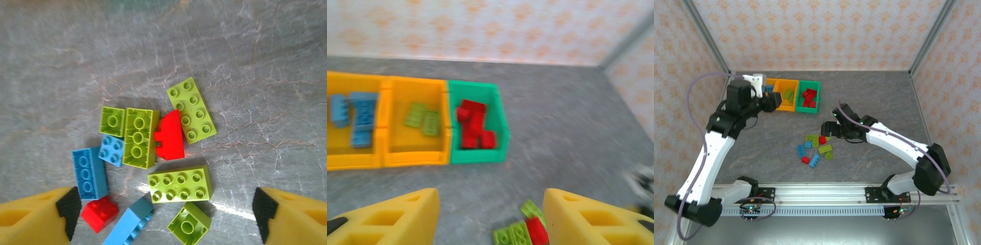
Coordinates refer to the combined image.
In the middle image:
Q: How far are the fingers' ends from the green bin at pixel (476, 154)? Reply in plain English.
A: It measures 328 millimeters.
